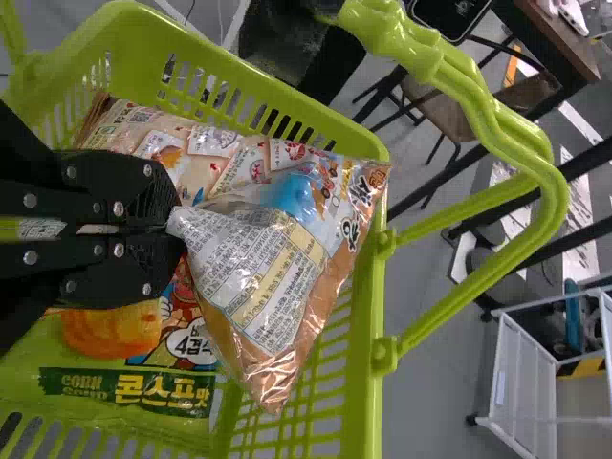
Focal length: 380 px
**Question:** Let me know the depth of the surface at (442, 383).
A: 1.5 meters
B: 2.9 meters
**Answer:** A: 1.5 meters

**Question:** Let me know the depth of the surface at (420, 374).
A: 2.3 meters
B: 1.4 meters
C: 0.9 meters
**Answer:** B: 1.4 meters

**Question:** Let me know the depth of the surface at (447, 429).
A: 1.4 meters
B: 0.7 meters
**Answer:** A: 1.4 meters

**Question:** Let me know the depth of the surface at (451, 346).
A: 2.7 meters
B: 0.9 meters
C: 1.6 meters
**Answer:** C: 1.6 meters

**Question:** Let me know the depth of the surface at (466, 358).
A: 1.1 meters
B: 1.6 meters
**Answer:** B: 1.6 meters

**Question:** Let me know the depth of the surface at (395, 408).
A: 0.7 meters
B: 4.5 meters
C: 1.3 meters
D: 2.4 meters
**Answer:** C: 1.3 meters

